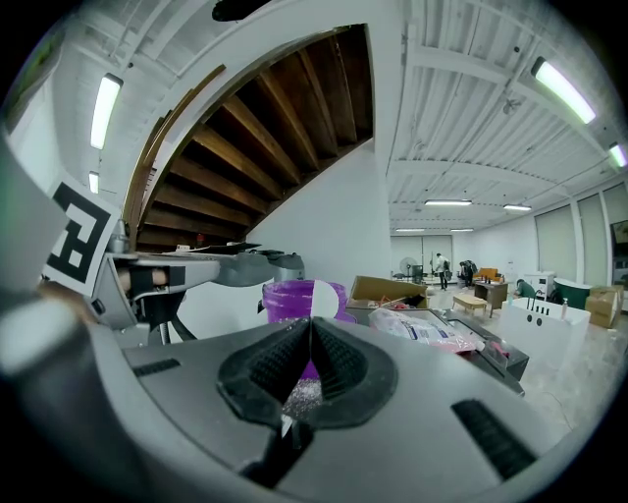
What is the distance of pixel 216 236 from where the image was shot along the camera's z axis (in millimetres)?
1645

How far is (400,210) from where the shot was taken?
3518 mm

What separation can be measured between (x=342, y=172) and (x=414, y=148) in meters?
1.215

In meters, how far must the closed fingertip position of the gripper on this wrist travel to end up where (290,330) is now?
0.019

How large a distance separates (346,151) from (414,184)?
195.0 centimetres

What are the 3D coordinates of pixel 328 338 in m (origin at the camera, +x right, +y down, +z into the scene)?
(0.010, 0.060, 0.087)

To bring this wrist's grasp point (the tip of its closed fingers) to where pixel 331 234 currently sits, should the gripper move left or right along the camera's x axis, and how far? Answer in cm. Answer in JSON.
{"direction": "right", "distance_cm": 20.5}

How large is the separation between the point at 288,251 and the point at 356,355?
1692 mm

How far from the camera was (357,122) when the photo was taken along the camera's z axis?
1.313 metres

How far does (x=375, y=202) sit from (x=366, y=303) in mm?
1084

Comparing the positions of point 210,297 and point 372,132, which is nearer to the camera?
point 210,297

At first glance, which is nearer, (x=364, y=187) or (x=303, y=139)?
(x=303, y=139)

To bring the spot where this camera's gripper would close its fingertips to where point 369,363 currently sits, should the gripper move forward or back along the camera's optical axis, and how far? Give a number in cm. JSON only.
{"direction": "back", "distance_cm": 5.4}

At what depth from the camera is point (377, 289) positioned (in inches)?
40.06

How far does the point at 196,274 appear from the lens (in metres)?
0.124

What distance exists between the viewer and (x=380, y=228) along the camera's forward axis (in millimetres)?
1532

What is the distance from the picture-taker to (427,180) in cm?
229.8

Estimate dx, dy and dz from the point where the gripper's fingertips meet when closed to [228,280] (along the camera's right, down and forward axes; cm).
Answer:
(-29.1, 6.7, 36.4)

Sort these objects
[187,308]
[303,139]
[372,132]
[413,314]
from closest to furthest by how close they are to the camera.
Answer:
[187,308] < [413,314] < [303,139] < [372,132]

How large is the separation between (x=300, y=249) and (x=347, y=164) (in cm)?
113.2

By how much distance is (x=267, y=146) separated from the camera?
3.365 feet

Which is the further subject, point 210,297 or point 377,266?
point 377,266

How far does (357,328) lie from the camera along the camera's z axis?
0.089 metres

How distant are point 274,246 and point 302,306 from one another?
162.4 centimetres

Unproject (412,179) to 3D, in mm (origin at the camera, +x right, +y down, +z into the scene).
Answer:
(1893, -1276, 2371)

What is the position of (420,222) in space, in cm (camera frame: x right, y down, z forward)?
(312.0, -69.1, 373.4)

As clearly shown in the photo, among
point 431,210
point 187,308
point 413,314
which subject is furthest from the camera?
point 431,210
